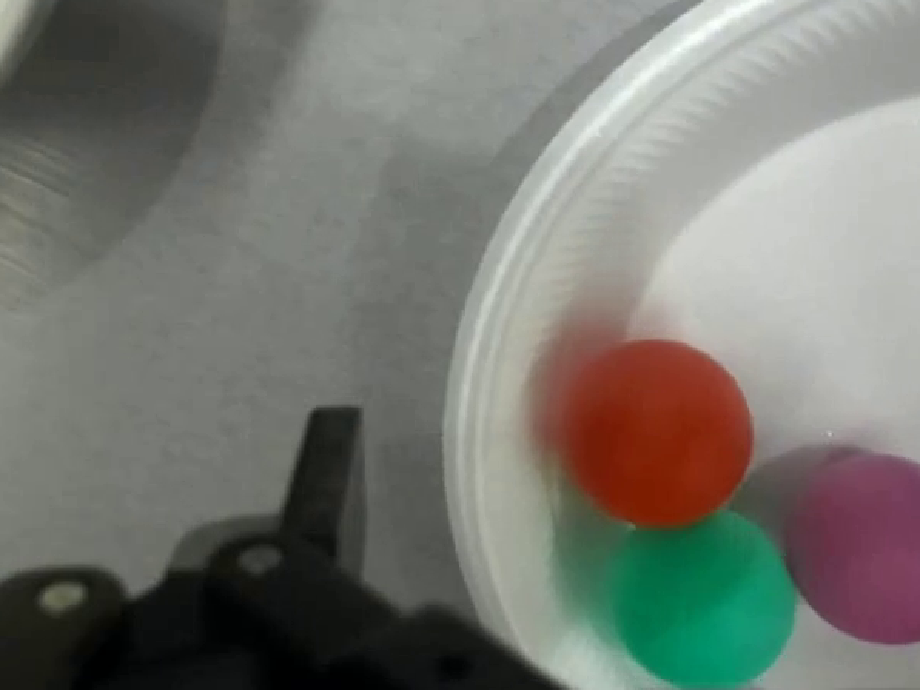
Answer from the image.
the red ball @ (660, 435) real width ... 4.1 cm
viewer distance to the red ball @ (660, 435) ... 22.5 cm
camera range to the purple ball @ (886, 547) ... 22.6 cm
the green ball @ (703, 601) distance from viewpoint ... 22.8 cm
